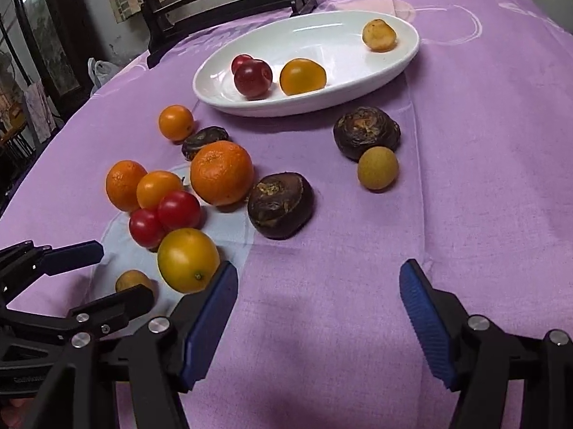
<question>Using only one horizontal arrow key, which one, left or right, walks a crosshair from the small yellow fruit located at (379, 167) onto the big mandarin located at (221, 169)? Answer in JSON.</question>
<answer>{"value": "left"}</answer>
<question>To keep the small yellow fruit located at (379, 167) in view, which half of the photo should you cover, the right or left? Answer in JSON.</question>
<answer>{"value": "left"}</answer>
